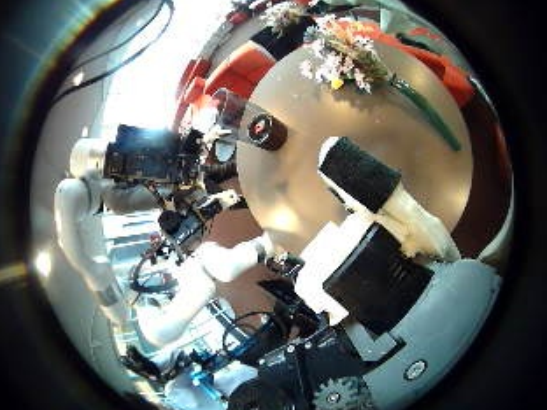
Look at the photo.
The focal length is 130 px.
Is the gap between the camera and the spot at (200, 135) smaller than 30cm?

Yes

Please report how much more distance separates the camera from the spot at (223, 232) than from the spot at (284, 141). Use cm.

174.5cm

Find the depth of the spot at (223, 132). Use cm.

20.4cm

Which is at less depth: the spot at (386, 144) or the spot at (314, 225)?

The spot at (386, 144)

What is the distance between the spot at (200, 135) and the spot at (386, 144), measured point to point (cm)?

42.4cm

how far away is the spot at (353, 104) from the camera in this shot
Use cm.

28.8cm

So how far is the spot at (314, 225) from the spot at (223, 132) (cm)?

35.1cm

